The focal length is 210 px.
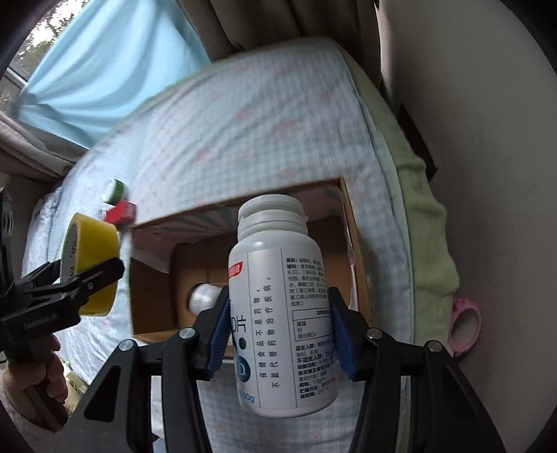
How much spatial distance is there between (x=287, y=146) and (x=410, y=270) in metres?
0.269

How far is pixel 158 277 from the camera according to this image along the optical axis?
311mm

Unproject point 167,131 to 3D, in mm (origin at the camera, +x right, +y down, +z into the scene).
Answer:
(-291, -278, 457)

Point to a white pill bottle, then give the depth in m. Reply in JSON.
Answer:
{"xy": [279, 306], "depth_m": 0.080}

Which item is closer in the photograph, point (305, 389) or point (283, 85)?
point (305, 389)

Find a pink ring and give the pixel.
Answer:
[467, 324]

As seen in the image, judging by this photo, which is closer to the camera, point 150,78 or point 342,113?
point 342,113

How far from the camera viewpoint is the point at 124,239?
42.4 centimetres

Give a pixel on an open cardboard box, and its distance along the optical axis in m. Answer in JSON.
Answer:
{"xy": [351, 223], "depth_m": 0.184}

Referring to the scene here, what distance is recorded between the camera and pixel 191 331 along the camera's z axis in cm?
7.4

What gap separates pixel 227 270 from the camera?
31.7 cm

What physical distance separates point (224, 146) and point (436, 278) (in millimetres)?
423

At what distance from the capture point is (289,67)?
1.268 ft

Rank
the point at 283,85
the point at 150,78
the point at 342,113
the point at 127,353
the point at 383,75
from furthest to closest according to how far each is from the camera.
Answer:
the point at 150,78, the point at 383,75, the point at 283,85, the point at 342,113, the point at 127,353

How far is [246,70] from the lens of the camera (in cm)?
42.5

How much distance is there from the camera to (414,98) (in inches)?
15.72

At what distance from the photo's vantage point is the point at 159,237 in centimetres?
30.9

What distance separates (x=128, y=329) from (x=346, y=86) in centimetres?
69.3

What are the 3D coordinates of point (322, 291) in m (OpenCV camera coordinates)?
(0.020, 0.024, 0.092)

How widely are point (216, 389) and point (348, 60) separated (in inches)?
28.52
